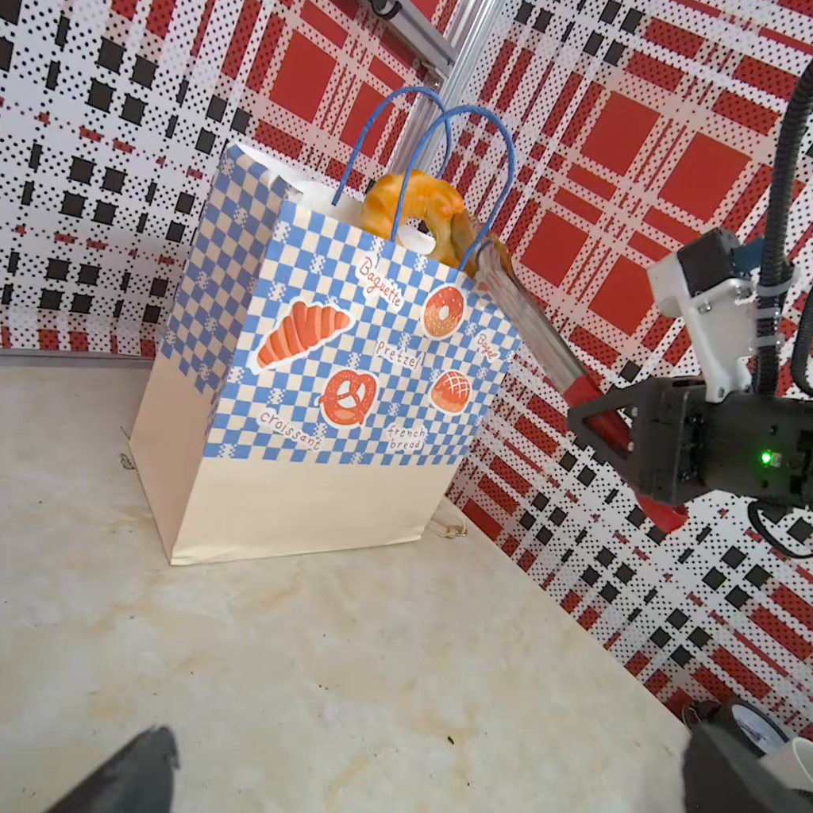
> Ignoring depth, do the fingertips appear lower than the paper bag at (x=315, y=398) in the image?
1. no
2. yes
2. yes
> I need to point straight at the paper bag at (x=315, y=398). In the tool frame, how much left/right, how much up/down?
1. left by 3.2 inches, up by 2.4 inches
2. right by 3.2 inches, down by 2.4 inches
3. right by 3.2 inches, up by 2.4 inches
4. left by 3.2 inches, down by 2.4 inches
4. left by 3.2 inches, down by 2.4 inches
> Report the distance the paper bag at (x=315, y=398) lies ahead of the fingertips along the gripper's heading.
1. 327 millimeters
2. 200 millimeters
1. 327 millimeters
